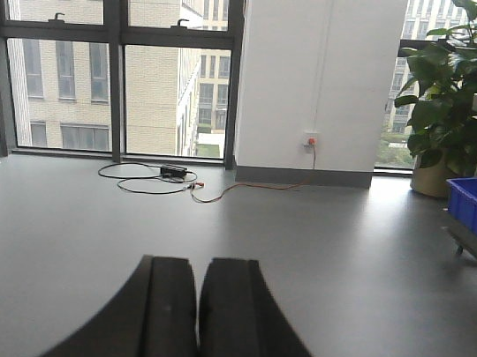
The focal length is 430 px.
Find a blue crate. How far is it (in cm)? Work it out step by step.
Pixel: (465, 189)
Opposite edges: (463, 178), (463, 224)
Span in the image = 224 - 178 = 46 px
Real span: about 21.3 cm
Depth = focal length * real span / span in the image = 430 * 21.3 / 46 = 199.1 cm
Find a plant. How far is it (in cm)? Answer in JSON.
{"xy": [445, 68], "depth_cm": 247.5}
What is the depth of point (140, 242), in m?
2.052
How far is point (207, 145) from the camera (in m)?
3.209
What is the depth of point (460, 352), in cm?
144.2
